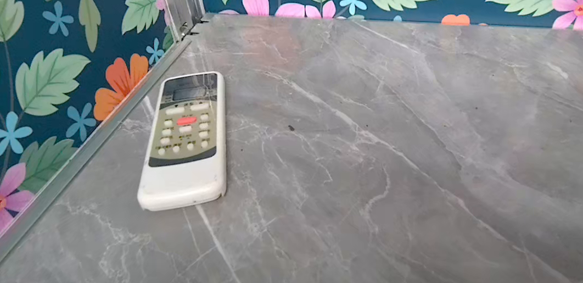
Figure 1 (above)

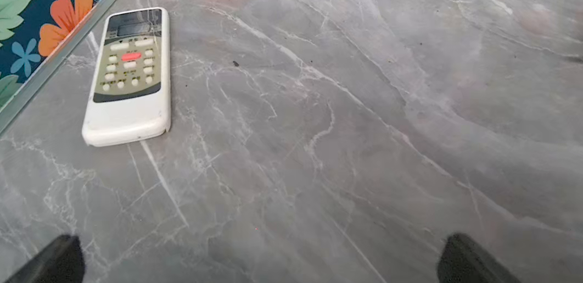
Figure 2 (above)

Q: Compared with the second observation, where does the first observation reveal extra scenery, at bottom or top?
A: top
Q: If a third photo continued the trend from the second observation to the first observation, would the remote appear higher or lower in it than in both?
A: lower
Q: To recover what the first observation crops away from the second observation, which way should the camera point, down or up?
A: down
